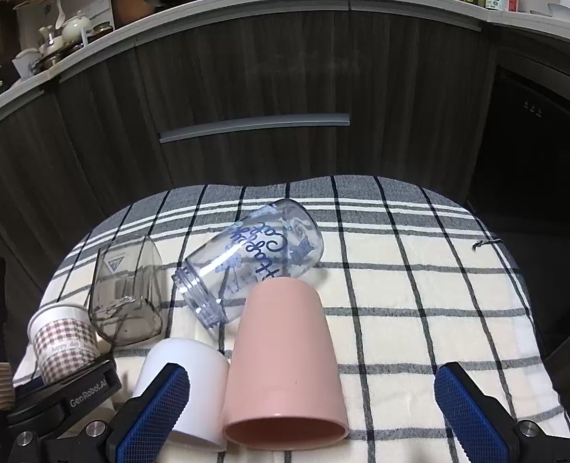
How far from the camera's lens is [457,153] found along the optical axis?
805 mm

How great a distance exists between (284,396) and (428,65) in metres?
0.852

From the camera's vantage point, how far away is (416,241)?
300 mm

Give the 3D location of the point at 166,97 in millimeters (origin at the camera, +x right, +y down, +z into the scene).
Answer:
(-361, -418, 784)

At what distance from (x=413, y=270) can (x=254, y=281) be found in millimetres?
157

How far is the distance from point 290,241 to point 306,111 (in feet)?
2.205

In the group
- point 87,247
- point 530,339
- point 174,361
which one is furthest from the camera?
point 87,247

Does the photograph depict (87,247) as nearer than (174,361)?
No

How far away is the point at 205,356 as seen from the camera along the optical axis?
16.7 centimetres

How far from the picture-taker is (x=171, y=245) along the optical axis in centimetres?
34.0

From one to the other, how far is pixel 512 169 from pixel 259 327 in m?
0.746

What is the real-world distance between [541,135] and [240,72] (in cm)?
75.8

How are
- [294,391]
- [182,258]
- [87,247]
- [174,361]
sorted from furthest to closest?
[87,247], [182,258], [174,361], [294,391]

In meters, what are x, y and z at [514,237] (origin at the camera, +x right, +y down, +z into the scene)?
(0.573, -0.010, 0.582)

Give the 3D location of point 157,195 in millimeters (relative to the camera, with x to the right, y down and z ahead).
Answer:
(-203, -62, 441)

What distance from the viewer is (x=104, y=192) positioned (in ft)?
3.336

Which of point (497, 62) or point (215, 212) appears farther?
point (497, 62)

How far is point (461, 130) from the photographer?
75.5 cm

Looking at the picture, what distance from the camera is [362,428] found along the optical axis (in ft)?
0.542

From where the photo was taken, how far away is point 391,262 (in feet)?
0.920

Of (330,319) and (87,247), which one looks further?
(87,247)

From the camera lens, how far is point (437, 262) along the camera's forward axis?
0.274m

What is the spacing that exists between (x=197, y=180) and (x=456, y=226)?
2.779ft
